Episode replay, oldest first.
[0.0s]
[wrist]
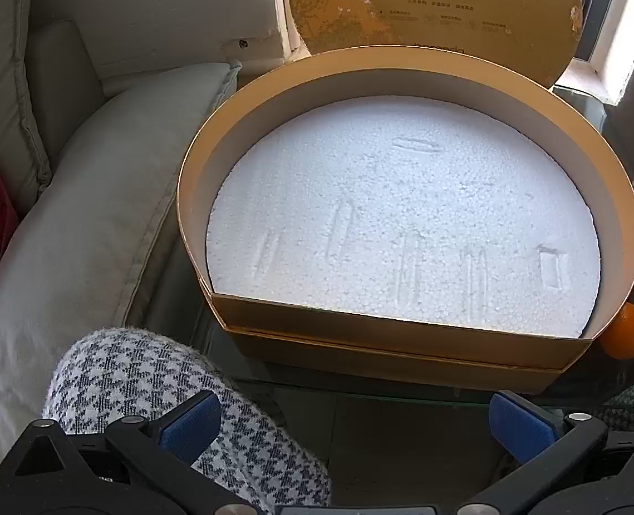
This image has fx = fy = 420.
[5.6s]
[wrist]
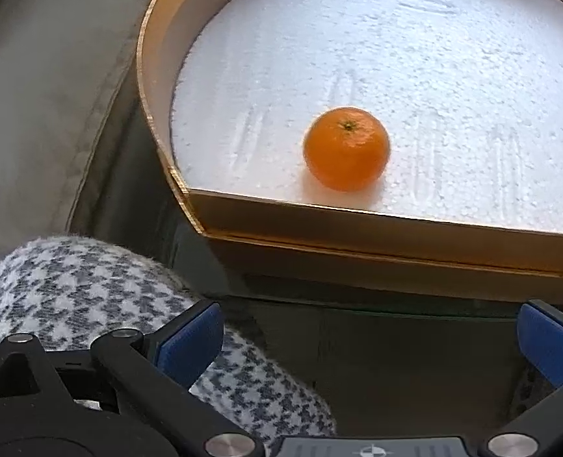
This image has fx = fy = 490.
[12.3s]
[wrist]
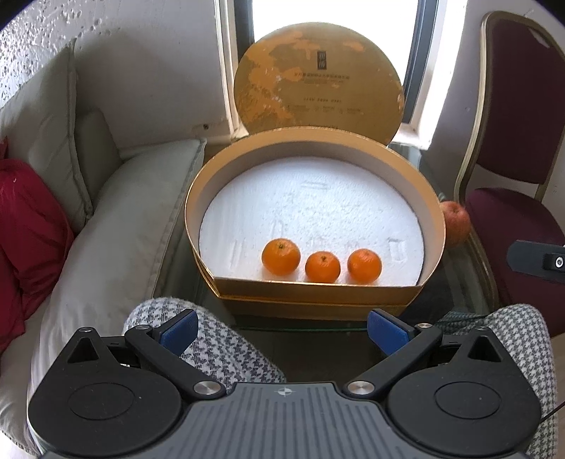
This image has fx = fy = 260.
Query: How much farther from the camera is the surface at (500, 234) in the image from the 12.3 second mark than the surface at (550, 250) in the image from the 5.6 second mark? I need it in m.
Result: 0.212m
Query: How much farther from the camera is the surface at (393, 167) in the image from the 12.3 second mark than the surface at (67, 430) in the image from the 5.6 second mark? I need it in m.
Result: 0.360m
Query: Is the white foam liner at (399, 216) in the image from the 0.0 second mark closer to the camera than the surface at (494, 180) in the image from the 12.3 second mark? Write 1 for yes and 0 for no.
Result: 1
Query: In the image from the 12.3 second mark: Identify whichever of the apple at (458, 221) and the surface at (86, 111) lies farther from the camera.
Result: The surface at (86, 111)
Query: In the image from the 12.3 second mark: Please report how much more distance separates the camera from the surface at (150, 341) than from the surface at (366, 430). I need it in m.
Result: Roughly 0.037m
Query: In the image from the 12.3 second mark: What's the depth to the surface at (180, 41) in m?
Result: Roughly 0.398m
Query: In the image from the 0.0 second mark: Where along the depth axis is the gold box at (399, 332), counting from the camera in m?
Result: Roughly 0.227m
